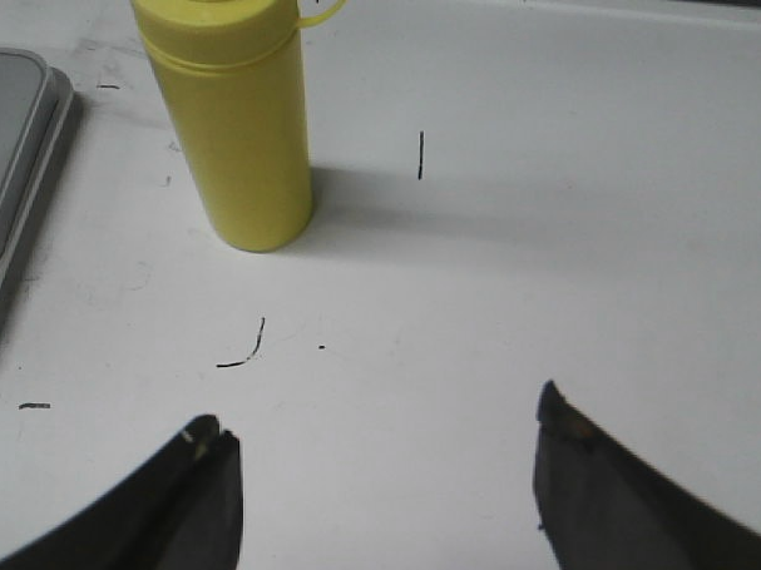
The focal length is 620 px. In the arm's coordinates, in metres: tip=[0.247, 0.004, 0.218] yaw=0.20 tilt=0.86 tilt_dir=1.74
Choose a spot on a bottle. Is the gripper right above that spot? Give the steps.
Bottle: at (223, 57)
Going straight down, the gripper lands at: (375, 557)
Offset right in the picture ≈ -0.055 m
Offset up in the picture ≈ 0.156 m
Picture right, in the arm's axes = (cos(yaw), sin(yaw)) = (cos(0.20), sin(0.20)) = (0.980, 0.199)
Picture up, in the arm's axes = (-sin(yaw), cos(yaw)) = (-0.199, 0.980)
Move = offset right * picture right + offset up * picture up = -0.055 * (0.980, 0.199) + 0.156 * (-0.199, 0.980) = (-0.085, 0.142) m
New position = tip + move = (0.247, 0.004) + (-0.085, 0.142) = (0.162, 0.146) m
Length of the move = sqrt((-0.085)^2 + 0.142^2) = 0.165 m
Lined up (within 0.02 m)? 0.165 >= 0.02, so no
